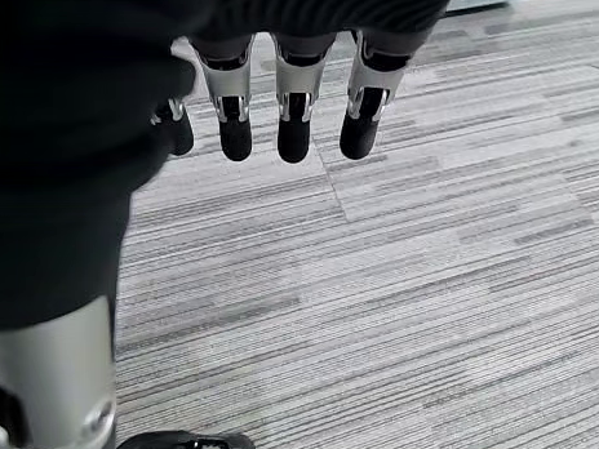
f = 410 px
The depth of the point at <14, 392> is 0.062 meters.
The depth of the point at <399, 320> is 0.673 meters.
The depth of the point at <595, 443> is 0.643 meters.
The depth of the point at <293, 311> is 0.649 meters.
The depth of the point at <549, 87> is 0.991 meters.
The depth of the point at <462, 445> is 0.607 meters.
